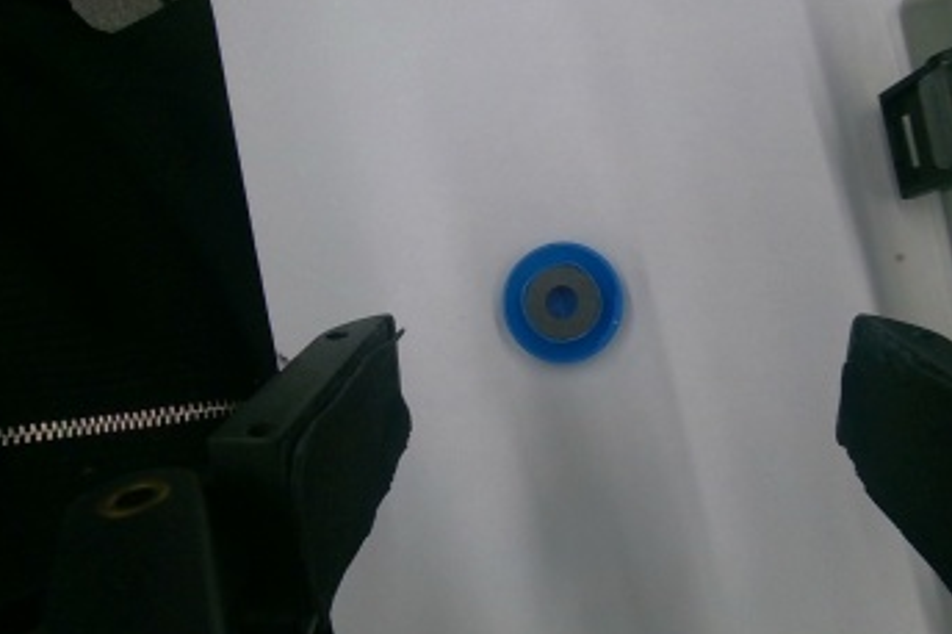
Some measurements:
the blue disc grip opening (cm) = 2.8
